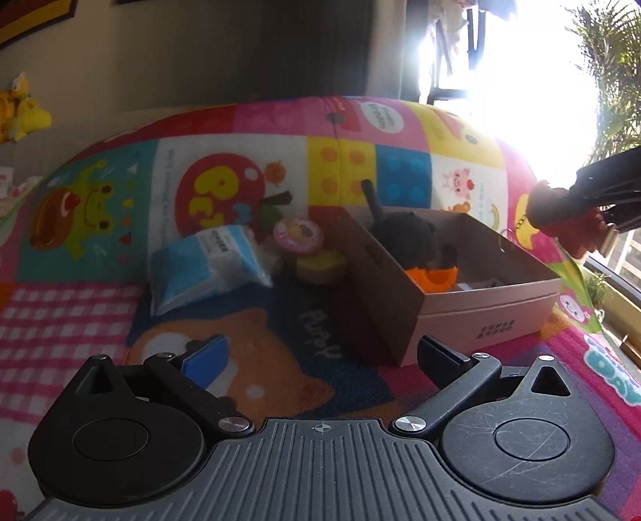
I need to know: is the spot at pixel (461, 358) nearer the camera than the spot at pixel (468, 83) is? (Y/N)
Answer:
Y
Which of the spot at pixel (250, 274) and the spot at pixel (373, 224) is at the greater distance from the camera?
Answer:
spot at pixel (373, 224)
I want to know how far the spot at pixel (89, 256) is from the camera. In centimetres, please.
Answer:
27
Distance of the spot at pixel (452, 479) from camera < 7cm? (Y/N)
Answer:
Y
